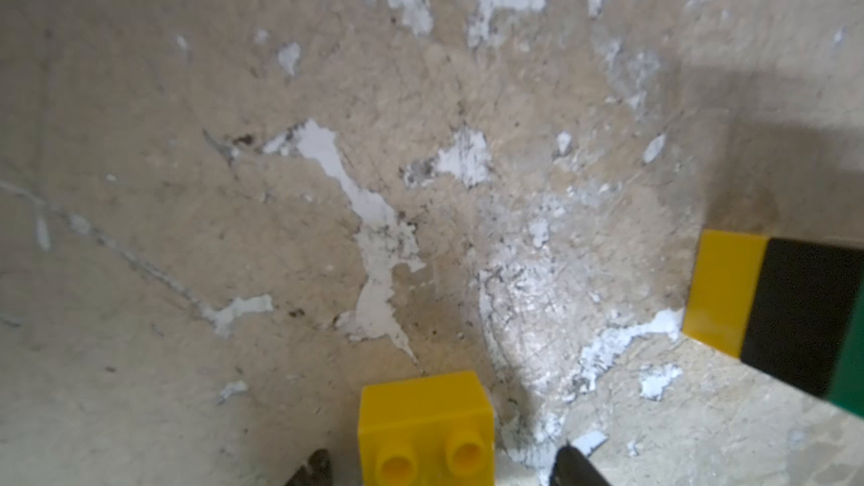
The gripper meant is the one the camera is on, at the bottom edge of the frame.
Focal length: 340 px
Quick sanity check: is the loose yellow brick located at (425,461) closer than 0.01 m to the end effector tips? no
